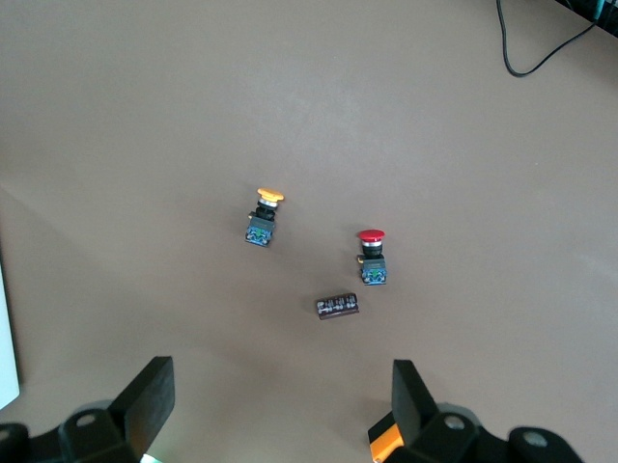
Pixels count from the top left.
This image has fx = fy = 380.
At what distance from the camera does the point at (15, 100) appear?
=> 54.4 centimetres.
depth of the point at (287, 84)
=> 53.5 centimetres.
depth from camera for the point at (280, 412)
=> 61.8 centimetres.
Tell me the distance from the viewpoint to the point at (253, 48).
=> 52.8 centimetres.
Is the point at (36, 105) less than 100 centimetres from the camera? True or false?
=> True.
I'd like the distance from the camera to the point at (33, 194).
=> 56.6 centimetres.
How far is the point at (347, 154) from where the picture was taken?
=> 55.0 centimetres.
